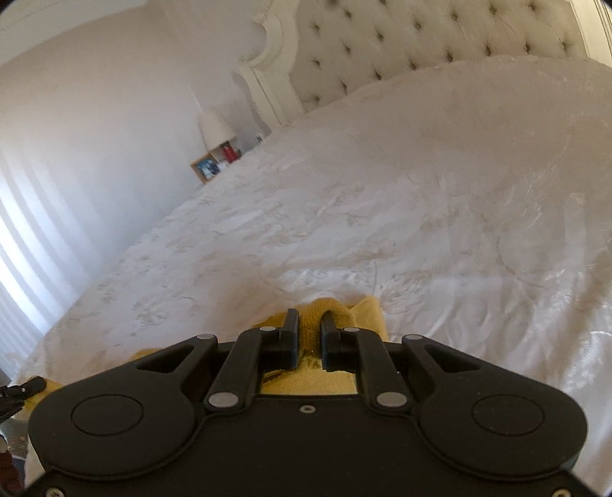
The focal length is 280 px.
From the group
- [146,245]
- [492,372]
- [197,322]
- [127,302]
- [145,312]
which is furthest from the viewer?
[146,245]

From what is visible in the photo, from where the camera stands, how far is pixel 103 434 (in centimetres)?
3.7

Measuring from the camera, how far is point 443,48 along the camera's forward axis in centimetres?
67.3

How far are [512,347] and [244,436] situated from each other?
202 mm

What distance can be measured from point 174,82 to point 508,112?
1746 mm

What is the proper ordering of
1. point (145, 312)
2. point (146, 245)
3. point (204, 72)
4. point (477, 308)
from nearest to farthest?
point (477, 308), point (145, 312), point (146, 245), point (204, 72)

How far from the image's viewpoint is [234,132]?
1.454 m

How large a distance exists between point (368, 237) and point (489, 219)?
0.504 feet

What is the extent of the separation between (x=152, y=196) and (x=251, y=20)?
3.474 feet

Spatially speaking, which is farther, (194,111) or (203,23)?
(194,111)

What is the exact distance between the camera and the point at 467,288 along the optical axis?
8.96 inches

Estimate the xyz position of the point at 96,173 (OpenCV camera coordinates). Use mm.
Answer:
(-1120, -426, 1109)

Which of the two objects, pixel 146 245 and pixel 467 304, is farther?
pixel 146 245

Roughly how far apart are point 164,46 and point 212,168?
36.83 inches

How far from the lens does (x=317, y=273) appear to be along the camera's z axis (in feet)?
1.109

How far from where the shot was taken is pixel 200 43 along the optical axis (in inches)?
46.94

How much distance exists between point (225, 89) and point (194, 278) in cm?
134.4

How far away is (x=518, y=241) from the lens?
0.230 meters

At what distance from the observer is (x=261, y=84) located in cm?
117.0

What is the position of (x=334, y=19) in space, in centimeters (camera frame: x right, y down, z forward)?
(8.1, -89.0, 78.9)

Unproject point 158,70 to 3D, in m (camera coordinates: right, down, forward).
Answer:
(-0.937, -1.131, 1.262)

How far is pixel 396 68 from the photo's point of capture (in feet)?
2.686

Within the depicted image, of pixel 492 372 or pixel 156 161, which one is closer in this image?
pixel 492 372
